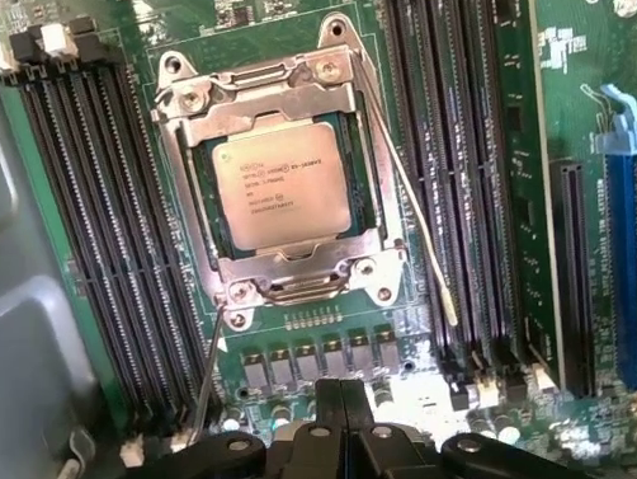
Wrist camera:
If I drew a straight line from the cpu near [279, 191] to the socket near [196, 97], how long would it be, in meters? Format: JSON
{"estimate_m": 0.042}
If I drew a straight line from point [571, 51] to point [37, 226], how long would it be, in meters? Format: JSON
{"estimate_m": 0.196}
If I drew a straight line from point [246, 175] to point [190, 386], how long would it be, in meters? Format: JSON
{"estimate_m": 0.090}
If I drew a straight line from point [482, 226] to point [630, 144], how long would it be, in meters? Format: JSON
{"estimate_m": 0.051}
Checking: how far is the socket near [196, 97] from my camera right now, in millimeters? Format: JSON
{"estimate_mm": 165}
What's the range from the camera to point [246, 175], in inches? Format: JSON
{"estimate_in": 6.6}
